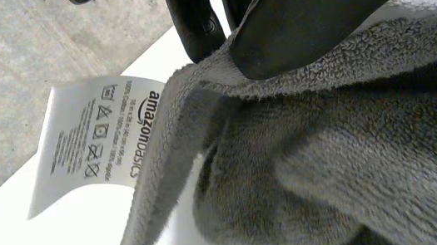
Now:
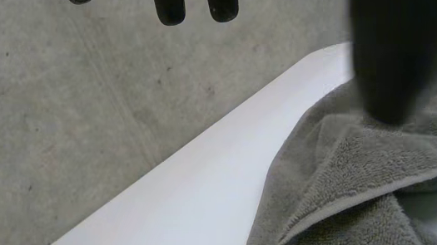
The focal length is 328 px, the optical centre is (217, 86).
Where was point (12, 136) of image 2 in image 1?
out of view
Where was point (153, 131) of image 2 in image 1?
[97, 53]
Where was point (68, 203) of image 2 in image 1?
[22, 134]
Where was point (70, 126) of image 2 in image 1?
[3, 60]
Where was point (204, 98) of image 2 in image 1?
[147, 11]
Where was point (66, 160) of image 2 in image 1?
[8, 95]
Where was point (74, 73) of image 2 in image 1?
out of view
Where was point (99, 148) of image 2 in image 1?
[42, 77]
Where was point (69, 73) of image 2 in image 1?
out of view
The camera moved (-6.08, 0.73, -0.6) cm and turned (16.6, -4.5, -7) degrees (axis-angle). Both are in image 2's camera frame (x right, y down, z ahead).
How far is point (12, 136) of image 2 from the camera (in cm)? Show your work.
Match in image 1: out of view, so can't triangulate
Depth: about 53.5 cm
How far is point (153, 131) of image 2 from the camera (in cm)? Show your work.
Match in image 1: (97, 53)
Lens distortion: small
With the camera's turn undone = (97, 53) rotated by (-16.6, 4.5, 7) degrees = (124, 136)
Shift in x = 124 - 153 = -29 px
Pixels from centre = 124 - 217 = -93 px
Depth = (focal length * move right - pixels from centre * move ahead) / shift = (328 * (-6.08) - (-93) * (-0.6)) / (-29) = (-1994.24 - 55.8) / (-29) = -2050.04 / (-29) = 70.7 cm
